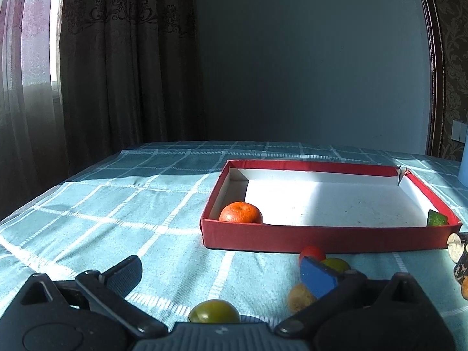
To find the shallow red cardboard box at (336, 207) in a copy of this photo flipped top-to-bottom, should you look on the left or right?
right

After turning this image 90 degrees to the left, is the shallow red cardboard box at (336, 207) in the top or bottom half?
top

